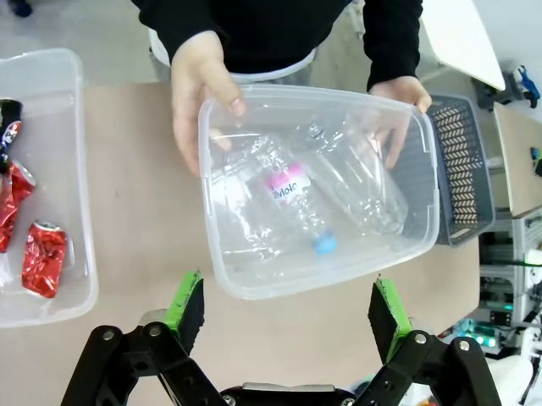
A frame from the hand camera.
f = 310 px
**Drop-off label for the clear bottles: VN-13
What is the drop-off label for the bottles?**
The drop-off label for the bottles is VN-13.

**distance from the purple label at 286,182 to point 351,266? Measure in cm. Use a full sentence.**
The actual distance between the purple label at 286,182 and point 351,266 is close to 12.4 cm.

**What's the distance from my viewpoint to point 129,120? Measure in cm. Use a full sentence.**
Measured from the camera, point 129,120 is 41.9 cm away.

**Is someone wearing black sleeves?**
Yes, the person across the table has black sleeves.

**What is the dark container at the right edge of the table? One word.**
Basket

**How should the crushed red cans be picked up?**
Grip them gently around the middle and watch for sharp edges.

